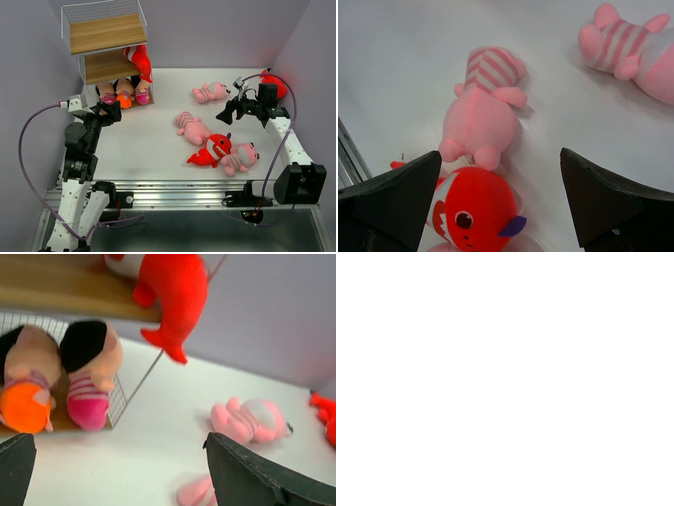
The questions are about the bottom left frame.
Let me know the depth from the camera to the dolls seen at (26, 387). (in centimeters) 41.9 cm.
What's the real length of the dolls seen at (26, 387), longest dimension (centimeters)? 15.7 cm.
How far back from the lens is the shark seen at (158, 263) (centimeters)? 32.7 cm.
